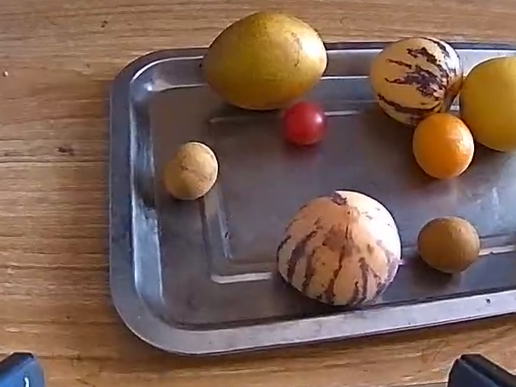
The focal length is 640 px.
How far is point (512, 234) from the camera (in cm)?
32.2
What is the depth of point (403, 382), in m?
0.267
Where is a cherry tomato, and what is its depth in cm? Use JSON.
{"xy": [303, 123], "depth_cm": 34.9}
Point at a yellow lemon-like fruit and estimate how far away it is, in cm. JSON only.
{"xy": [508, 103], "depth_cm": 33.3}
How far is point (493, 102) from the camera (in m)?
0.336
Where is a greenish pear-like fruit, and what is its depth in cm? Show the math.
Position in the image: (265, 61)
Endpoints: (224, 100), (305, 23)
Apparent span = √((305 − 224)² + (100 − 23)²) = 112 px
True span ≈ 6.4 cm
Depth = focal length × true span / apparent span = 640 × 6.4 / 112 = 36.6 cm
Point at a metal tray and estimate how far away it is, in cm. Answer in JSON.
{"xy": [156, 298], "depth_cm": 28.5}
